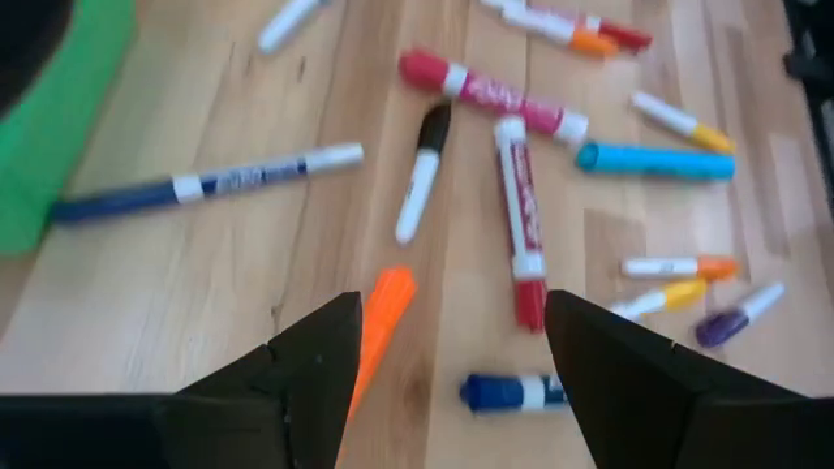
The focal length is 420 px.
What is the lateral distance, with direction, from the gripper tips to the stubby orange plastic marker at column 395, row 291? Probably 0.9in to the left.
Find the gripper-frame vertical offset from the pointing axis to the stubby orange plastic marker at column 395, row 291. The gripper should go 1.4in down.
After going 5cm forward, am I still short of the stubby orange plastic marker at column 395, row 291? Yes.
